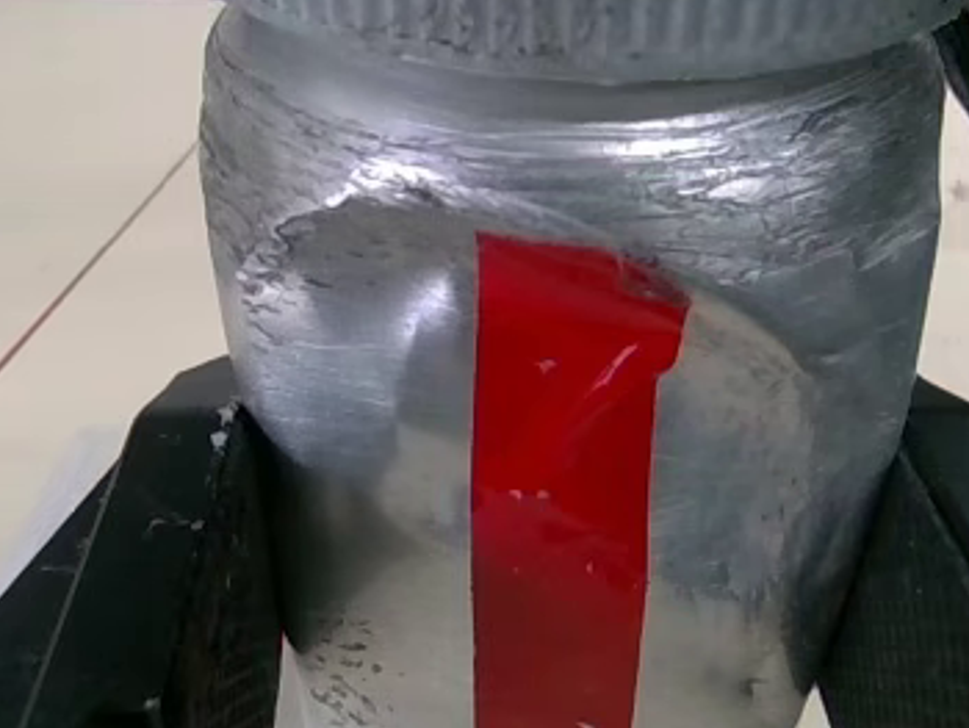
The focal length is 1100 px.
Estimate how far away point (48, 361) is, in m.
0.35
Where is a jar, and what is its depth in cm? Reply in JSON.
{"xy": [566, 458], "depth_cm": 6.5}
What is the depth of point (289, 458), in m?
0.08
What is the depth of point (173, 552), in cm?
6.7
